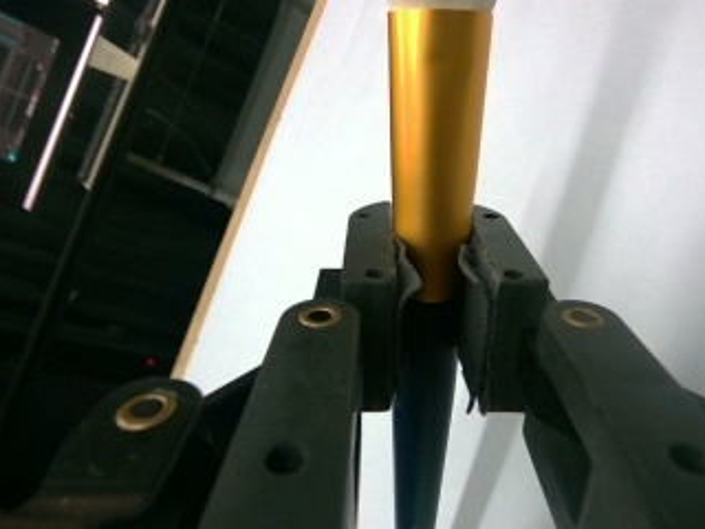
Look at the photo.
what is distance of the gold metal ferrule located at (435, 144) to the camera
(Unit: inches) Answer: 3in
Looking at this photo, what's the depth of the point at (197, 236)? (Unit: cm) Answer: 170cm
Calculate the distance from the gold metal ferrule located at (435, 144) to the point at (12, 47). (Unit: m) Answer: 1.67m
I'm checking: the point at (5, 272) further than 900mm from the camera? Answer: Yes
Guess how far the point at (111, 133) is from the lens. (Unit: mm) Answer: 1171mm
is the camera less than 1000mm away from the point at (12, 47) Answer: No
